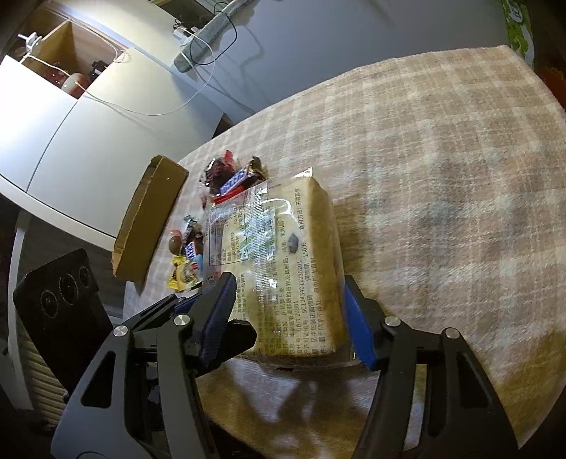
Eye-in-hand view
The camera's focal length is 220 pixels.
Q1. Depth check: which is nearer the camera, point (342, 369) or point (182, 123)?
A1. point (342, 369)

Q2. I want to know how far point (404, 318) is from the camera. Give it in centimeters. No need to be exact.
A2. 10 cm

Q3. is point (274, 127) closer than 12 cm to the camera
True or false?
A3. false

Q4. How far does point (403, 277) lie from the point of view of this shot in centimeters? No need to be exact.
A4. 11 cm

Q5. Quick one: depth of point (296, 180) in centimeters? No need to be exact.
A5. 13 cm

